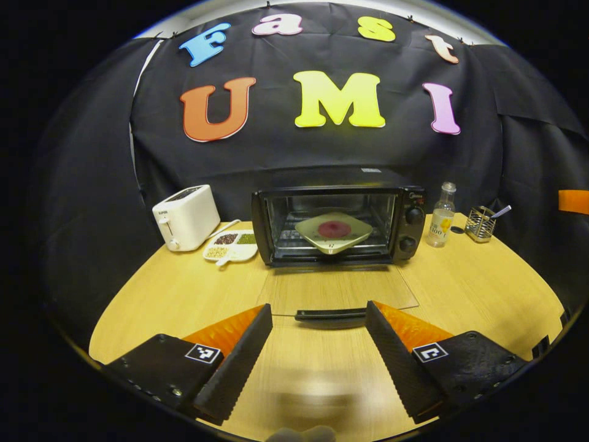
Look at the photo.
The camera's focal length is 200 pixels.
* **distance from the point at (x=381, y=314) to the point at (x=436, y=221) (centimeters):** 38.9
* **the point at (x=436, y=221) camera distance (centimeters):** 37.5
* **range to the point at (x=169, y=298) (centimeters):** 32.3
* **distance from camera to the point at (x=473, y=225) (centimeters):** 38.4
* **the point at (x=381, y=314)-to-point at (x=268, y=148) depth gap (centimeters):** 50.8
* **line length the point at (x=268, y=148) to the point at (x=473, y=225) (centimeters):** 70.3
